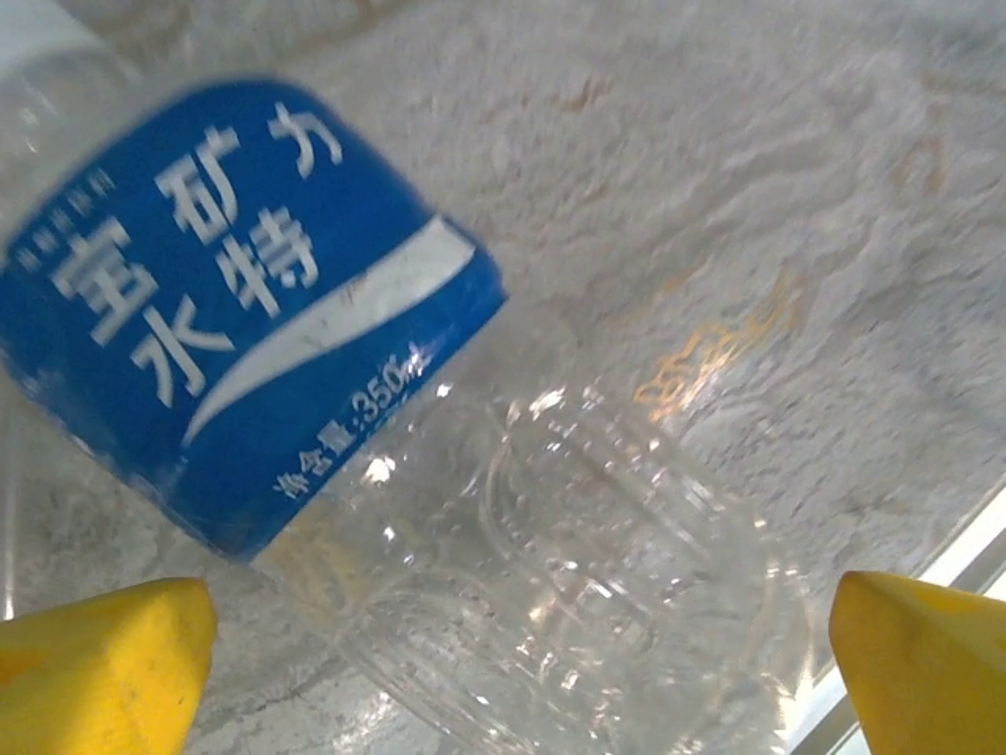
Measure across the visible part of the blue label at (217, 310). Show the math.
Real span ≈ 5.2 cm
Endpoints: (86, 443), (374, 152)
Span in pixels = √((374 - 86)² + (443 - 152)²) = 409 px
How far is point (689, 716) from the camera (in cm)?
15.1
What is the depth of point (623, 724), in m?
0.148
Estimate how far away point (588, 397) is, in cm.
14.2
